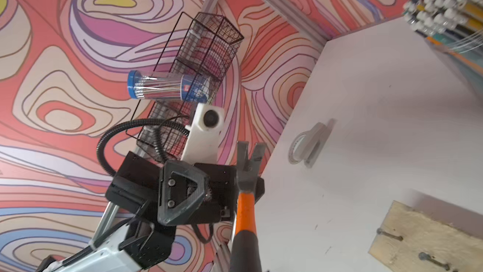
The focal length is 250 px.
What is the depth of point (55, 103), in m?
0.621
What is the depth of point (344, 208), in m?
0.471
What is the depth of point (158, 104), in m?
0.676
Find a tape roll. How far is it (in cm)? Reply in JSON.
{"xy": [307, 145], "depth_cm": 60.3}
